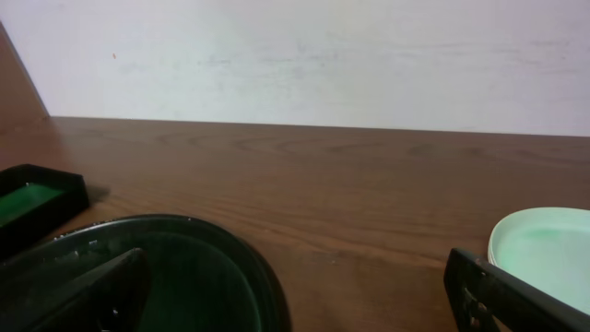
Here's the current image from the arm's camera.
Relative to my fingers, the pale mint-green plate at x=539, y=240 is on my right.
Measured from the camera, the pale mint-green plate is 30 cm away.
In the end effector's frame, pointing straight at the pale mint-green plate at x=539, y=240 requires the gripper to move down.
